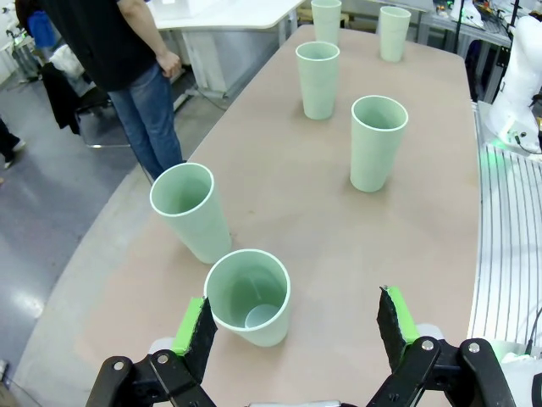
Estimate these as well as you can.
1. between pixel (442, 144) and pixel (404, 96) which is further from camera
pixel (404, 96)
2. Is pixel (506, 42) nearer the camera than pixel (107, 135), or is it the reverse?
pixel (506, 42)
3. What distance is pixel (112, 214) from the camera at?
roughly 175.2 centimeters
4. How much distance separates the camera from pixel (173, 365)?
roughly 9.1 centimeters
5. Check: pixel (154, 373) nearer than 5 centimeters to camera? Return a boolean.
false
